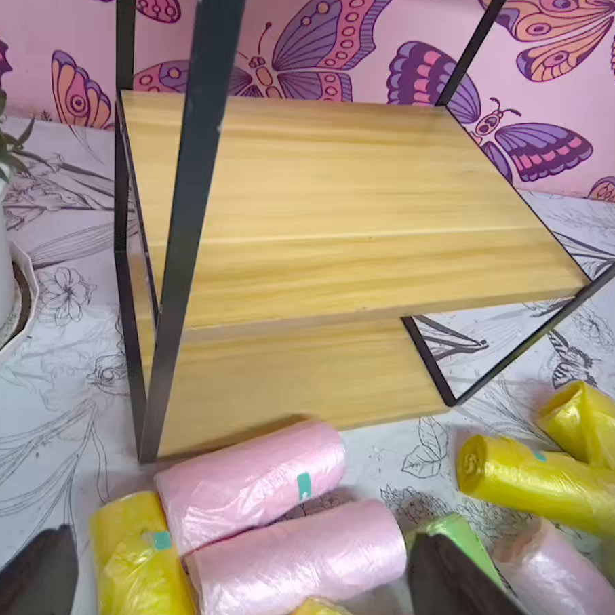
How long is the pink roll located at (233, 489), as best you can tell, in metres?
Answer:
Around 0.137 m
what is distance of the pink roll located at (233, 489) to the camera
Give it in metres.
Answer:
Around 0.310 m
